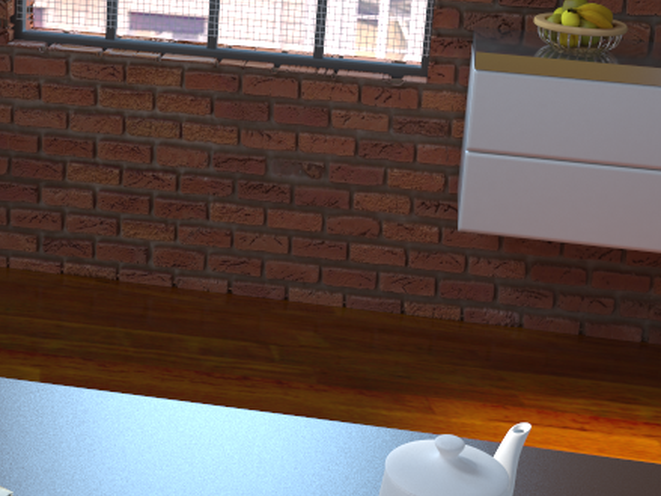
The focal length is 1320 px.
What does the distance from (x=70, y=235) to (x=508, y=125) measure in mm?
1395

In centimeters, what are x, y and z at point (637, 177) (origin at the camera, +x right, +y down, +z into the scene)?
(77, -18, 340)

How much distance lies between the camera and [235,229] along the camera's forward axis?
3.92m

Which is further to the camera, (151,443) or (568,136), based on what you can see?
(568,136)

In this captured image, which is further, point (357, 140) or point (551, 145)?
point (357, 140)

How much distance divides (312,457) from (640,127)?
224cm

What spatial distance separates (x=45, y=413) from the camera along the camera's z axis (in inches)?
52.8

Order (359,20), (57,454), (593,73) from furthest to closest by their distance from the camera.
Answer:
(359,20) → (593,73) → (57,454)

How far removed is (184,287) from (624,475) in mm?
2741

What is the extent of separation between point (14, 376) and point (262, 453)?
2187 mm

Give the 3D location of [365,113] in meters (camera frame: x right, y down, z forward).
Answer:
(0.10, -0.38, 3.75)

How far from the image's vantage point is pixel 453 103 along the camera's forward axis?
3718 mm

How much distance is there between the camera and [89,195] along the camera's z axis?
391 cm

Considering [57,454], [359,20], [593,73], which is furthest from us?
[359,20]

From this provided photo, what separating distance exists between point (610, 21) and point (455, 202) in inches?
27.7

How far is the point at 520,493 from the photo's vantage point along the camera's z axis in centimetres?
129

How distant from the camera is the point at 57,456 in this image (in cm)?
127

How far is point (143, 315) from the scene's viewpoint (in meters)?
3.78

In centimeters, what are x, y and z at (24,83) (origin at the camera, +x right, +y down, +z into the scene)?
(-90, -48, 381)

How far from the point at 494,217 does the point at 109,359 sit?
1.07 metres

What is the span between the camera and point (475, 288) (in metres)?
3.90

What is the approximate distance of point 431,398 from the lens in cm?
346

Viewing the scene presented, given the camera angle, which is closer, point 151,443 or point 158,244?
point 151,443
